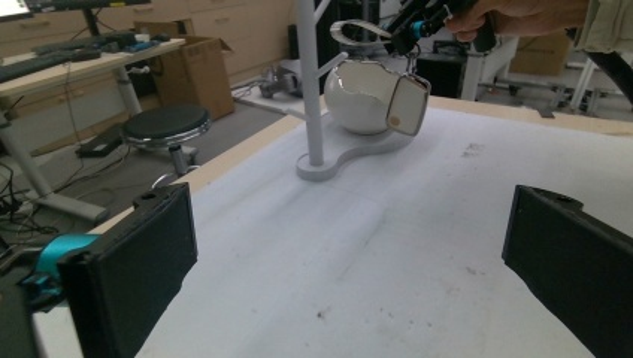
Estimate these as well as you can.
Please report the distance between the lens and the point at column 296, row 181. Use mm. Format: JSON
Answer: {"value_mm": 445}
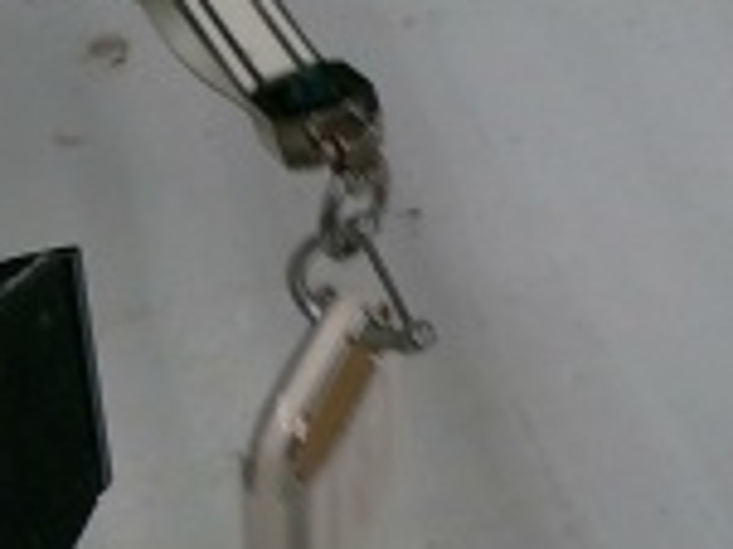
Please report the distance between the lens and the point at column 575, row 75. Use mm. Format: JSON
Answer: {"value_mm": 436}
